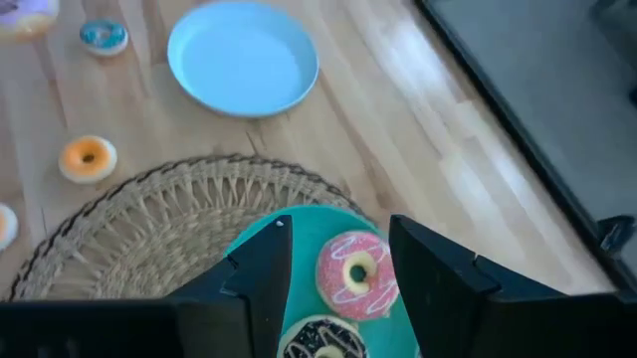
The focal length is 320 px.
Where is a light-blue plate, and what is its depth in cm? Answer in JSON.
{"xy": [241, 56], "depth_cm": 41.9}
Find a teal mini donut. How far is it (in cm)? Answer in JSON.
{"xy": [105, 37], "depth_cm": 37.0}
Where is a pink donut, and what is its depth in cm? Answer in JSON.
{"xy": [355, 273], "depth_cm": 30.7}
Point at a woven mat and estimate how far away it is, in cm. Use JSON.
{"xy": [150, 219], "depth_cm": 31.3}
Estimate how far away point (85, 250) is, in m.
0.291
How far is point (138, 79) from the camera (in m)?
0.376
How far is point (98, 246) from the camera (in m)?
0.294
